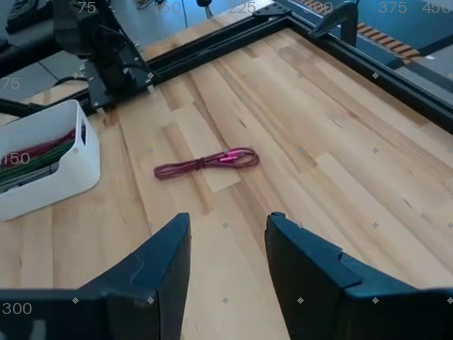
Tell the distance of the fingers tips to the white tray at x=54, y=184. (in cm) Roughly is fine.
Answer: 40
